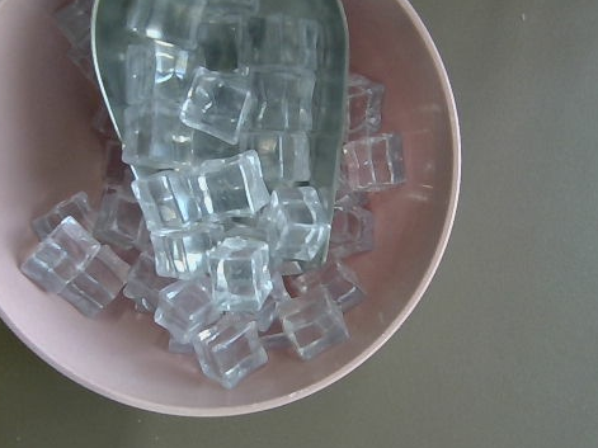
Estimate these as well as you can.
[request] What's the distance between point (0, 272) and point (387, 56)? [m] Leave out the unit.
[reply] 0.186
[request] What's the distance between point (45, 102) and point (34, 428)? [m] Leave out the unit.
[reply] 0.182
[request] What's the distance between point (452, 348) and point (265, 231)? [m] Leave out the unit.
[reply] 0.155
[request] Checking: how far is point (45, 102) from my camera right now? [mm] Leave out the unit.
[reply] 264
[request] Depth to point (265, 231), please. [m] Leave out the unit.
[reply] 0.239
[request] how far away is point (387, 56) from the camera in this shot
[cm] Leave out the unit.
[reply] 25.9
